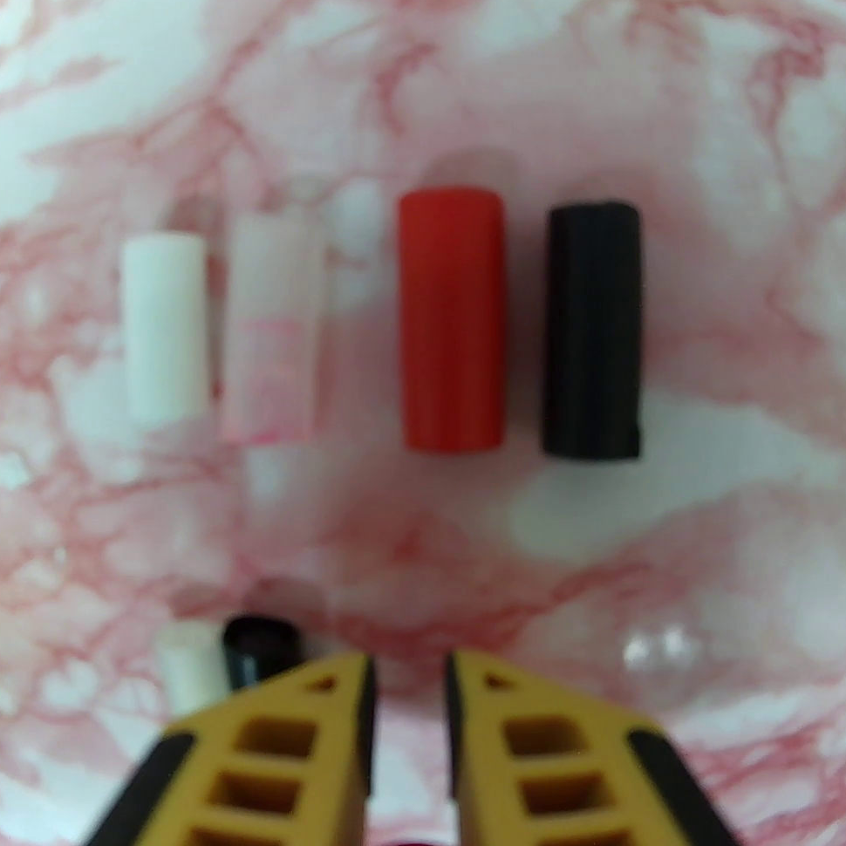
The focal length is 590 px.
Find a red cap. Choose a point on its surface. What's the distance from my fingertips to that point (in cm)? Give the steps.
Where the fingertips would meet: pixel (426, 683), depth ≈ 9.0 cm
Red cap: pixel (453, 229), depth ≈ 8.0 cm
Ahead = object depth - fingertip depth = 8.0 - 9.0 = -1.0 cm
Right of the fingertips ≈ 0.3 cm
Down from the fingertips ≈ -7.2 cm
Straight-line distance = sqrt(ahead^2 + right^2 + down^2) = sqrt((-1.0)^2 + 0.3^2 + (-7.2)^2) = 7.3 cm
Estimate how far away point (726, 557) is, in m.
0.091
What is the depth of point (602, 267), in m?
0.079
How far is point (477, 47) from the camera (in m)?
0.089
